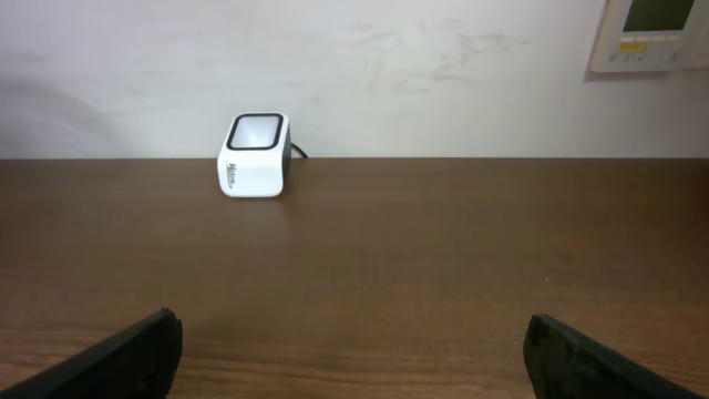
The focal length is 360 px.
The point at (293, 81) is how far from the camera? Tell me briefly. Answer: The point at (293, 81) sits 574 mm from the camera.
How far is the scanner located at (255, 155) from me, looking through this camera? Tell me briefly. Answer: The depth at the scanner located at (255, 155) is 486 mm.
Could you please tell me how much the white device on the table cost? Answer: I'm sorry, but the photo doesn't show what it cost.
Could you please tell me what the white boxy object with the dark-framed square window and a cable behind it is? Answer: It looks like a small desktop scanner, perhaps for reading barcodes or QR codes.
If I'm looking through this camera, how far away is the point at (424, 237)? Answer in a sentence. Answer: From the viewpoint of this photo, the point at (424, 237) is 419 mm away.
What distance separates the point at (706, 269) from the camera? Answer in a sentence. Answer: From where the picture was taken, the point at (706, 269) is about 359 mm away.
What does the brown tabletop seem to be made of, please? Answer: Wood, or a wood-look laminate.
